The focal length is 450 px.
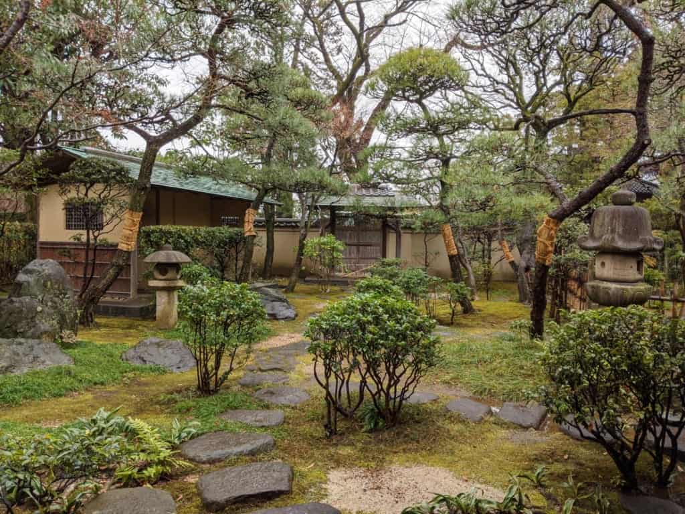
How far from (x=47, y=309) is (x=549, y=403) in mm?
6245

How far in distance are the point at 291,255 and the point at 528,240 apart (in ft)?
32.1

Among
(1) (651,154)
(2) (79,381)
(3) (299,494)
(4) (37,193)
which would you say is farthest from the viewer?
(4) (37,193)

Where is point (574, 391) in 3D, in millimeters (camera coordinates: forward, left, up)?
(2783, -1427, -823)

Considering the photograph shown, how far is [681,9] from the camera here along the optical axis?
4.94 metres

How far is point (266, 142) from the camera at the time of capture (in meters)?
12.6

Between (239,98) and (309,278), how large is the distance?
9.67 m

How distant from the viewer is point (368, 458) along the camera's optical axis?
3.24 m

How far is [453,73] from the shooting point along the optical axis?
8227 millimetres

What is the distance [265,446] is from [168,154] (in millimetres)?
8954

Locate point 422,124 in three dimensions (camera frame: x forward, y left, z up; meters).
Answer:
(9.00, -1.59, 2.64)

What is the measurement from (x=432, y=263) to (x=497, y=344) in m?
11.7

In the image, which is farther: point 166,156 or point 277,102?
point 166,156

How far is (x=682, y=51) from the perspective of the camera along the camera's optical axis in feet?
16.8

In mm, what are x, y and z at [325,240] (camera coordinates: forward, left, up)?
(13172, 496, 476)

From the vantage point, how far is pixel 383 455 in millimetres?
3281

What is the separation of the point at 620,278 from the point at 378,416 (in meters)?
3.12

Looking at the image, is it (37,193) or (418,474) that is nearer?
(418,474)

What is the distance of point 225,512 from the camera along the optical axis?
2.49 meters

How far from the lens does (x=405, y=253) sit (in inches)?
710

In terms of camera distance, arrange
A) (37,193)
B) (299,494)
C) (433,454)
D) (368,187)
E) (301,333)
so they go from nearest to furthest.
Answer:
1. (299,494)
2. (433,454)
3. (301,333)
4. (37,193)
5. (368,187)

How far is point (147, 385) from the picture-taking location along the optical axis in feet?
16.6

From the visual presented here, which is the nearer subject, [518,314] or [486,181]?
[486,181]
